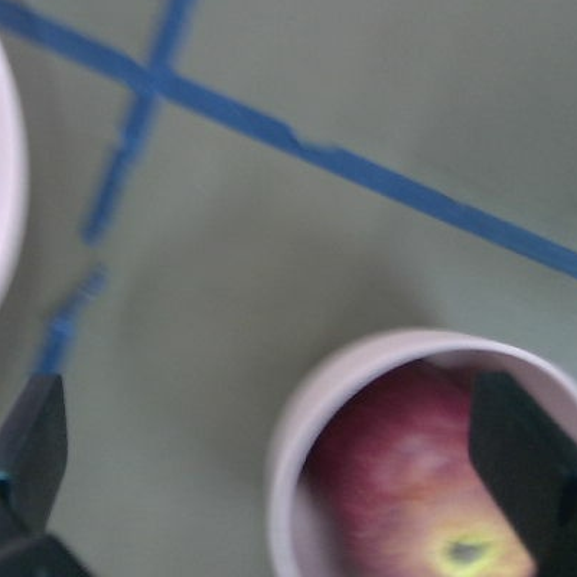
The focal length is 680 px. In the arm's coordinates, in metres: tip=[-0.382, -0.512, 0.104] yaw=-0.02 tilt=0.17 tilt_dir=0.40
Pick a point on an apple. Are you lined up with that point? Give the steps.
Apple: at (414, 512)
Going straight down, the gripper lands at: (212, 293)
Error right in the picture ≈ 0.056 m
Error up in the picture ≈ -0.060 m
Picture right, in the arm's axes = (cos(yaw), sin(yaw)) = (cos(-0.02), sin(-0.02)) = (1.000, -0.020)
Picture up, in the arm's axes = (-sin(yaw), cos(yaw)) = (0.020, 1.000)
Move = error right × picture right + error up × picture up = 0.056 × (1.000, -0.020) + (-0.060) × (0.020, 1.000) = (0.055, -0.061) m
Goal = tip + move = (-0.382, -0.512) + (0.055, -0.061) = (-0.327, -0.573) m
Length of the move = √(0.055² + (-0.061)²) = 0.082 m
Lined up (within 0.02 m)? 0.082 ≥ 0.02, so no
